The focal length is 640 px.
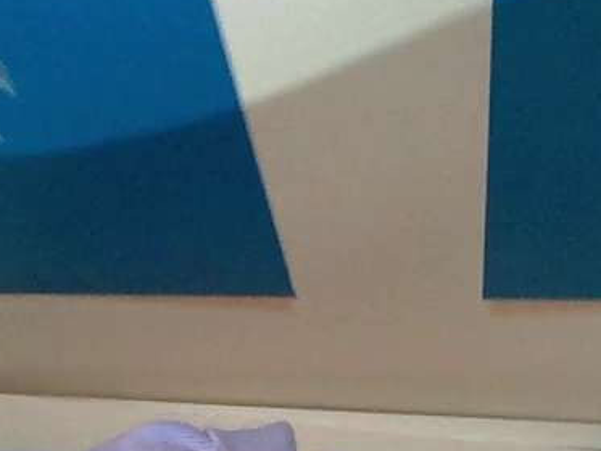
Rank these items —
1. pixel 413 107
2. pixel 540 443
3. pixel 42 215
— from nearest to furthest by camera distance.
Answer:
pixel 413 107
pixel 42 215
pixel 540 443

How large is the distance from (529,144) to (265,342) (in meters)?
0.247

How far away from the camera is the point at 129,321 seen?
489 mm

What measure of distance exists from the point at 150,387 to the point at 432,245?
0.303 meters

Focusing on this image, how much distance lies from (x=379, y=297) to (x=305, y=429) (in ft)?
0.492

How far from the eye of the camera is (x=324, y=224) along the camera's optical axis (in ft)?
1.258

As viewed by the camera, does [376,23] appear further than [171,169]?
No

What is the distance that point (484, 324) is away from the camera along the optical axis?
42.4 centimetres

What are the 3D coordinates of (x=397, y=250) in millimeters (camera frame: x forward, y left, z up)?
(389, -59, -16)

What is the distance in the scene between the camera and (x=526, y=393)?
471 mm

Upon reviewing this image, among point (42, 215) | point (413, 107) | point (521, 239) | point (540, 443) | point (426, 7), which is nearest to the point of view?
point (426, 7)

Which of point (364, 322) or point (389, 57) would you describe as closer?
point (389, 57)

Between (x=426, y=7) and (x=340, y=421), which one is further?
(x=340, y=421)

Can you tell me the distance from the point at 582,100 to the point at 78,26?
0.806 feet

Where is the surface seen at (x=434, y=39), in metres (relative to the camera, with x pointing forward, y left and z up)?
(0.293, -0.060, 0.084)

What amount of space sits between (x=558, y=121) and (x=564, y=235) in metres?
0.078

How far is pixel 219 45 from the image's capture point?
311 mm

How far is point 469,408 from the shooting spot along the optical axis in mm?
494

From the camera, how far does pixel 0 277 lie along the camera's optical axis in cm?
47.7

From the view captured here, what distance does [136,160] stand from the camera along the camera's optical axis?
1.220ft

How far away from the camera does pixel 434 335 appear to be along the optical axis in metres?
0.441

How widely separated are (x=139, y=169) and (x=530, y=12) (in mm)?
226

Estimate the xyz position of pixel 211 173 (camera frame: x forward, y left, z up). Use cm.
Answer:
(37.0, 5.2, 3.0)
